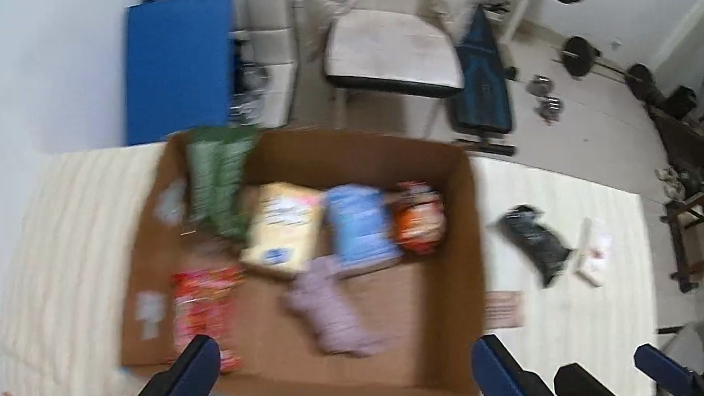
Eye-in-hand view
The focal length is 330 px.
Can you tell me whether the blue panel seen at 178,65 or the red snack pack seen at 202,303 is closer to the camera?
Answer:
I'd say the red snack pack.
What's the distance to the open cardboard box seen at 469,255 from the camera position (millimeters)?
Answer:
Close to 313 millimeters.
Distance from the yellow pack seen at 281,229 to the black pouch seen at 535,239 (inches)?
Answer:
About 12.7 inches apart.
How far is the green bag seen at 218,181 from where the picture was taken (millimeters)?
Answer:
I'd say 290 millimeters.
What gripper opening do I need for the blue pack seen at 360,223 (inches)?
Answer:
Maybe 2.8 inches.
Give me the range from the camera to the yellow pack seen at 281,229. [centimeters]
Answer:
That's 33.8 centimeters.
